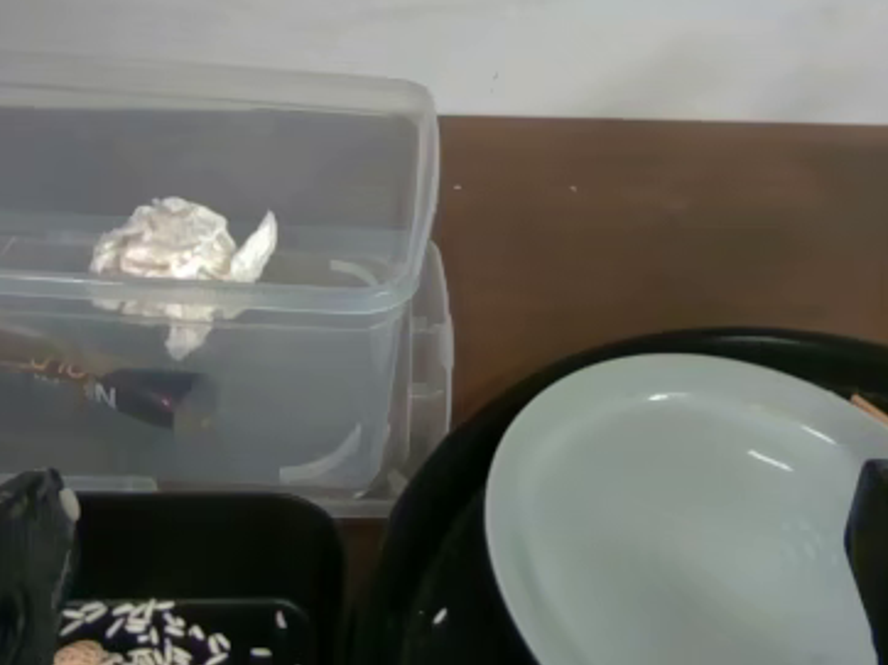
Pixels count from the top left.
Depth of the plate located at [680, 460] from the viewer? About 13 inches.
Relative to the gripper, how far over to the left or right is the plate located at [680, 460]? 3 inches right.
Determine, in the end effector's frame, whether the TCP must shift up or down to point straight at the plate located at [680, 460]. Down.
